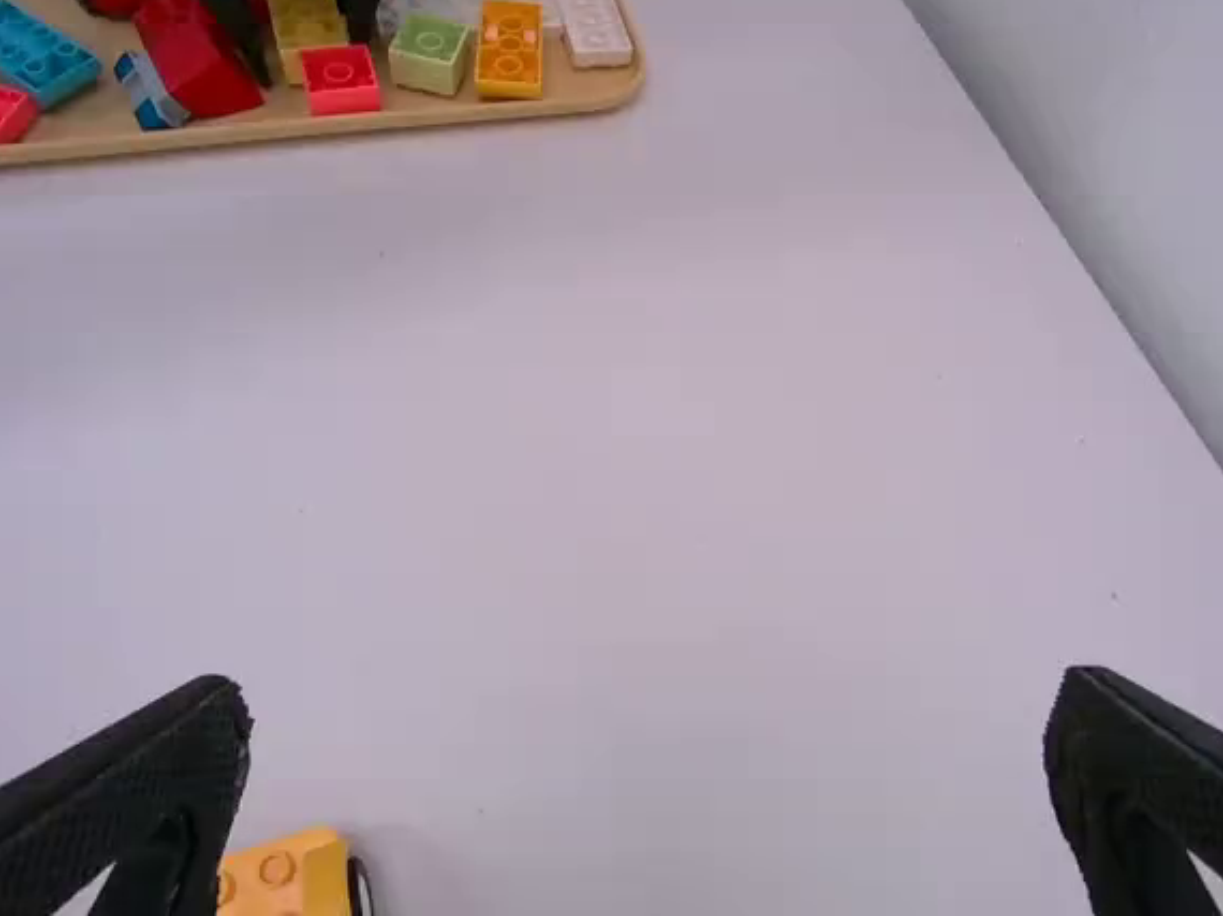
Width across the orange block at (511, 50), please. [centimetres]
Answer: 3.3
Give me the range from the camera to the orange block at (511, 50). [centimetres]
Answer: 41.8
